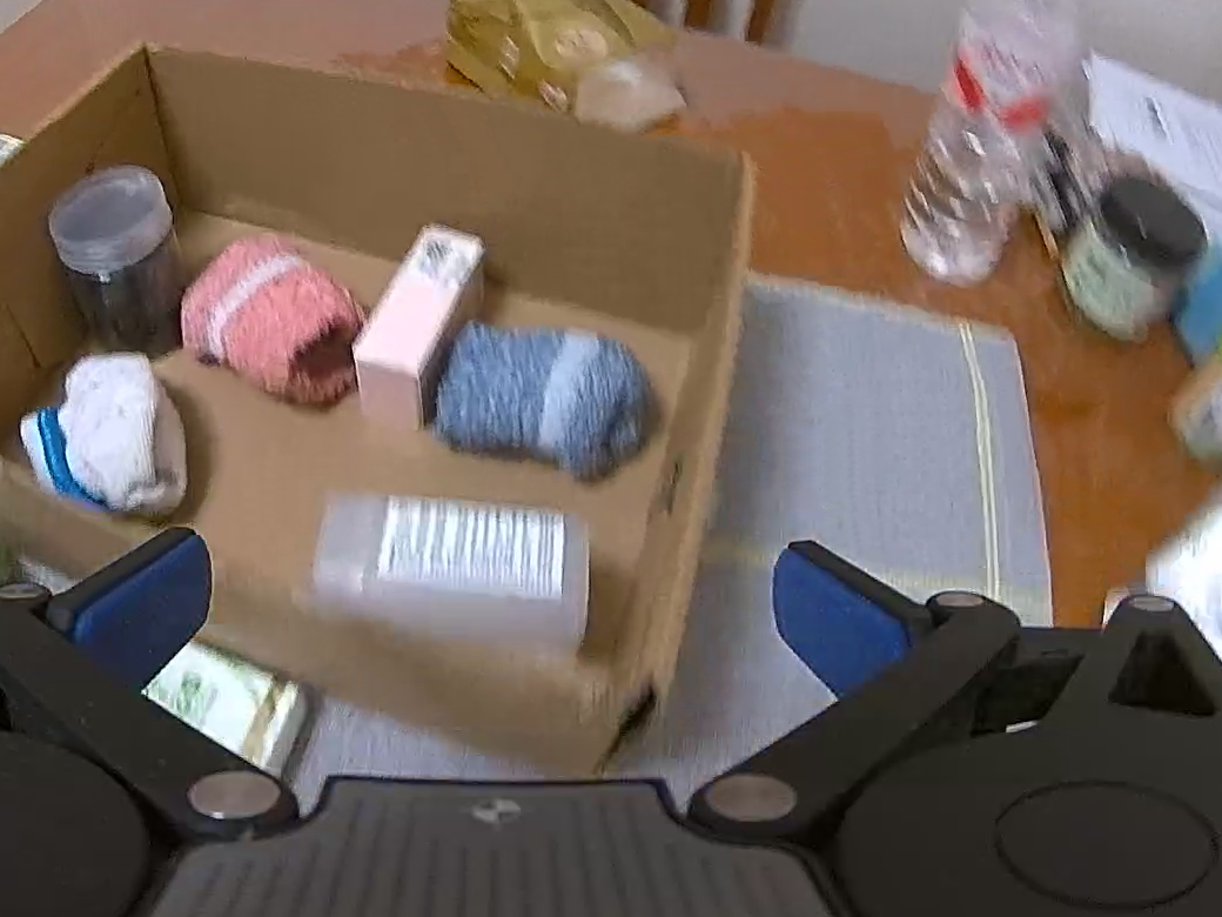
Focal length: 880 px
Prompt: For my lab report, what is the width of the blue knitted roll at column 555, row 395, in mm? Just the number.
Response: 50

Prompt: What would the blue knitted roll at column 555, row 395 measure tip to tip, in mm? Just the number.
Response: 80

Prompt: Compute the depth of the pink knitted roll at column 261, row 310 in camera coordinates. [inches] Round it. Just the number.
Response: 14

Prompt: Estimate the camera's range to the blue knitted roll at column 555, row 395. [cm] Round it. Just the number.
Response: 32

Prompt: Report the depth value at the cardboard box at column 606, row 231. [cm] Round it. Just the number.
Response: 36

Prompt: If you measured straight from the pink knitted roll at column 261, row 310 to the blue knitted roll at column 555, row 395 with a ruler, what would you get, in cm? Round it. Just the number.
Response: 12

